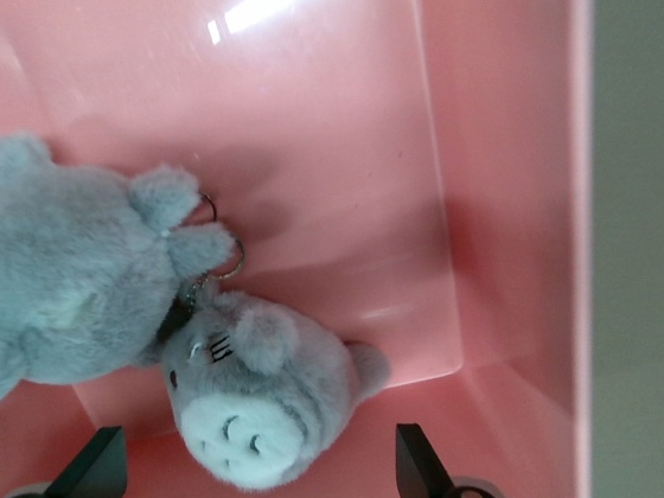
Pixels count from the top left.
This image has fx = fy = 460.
If this photo were mirrored horizontally, on which side of the plush toy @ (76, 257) would the gripper appear, right or left? Answer: left
To get the plush toy more centred, should the arm rotate the camera a bit right? Answer: no
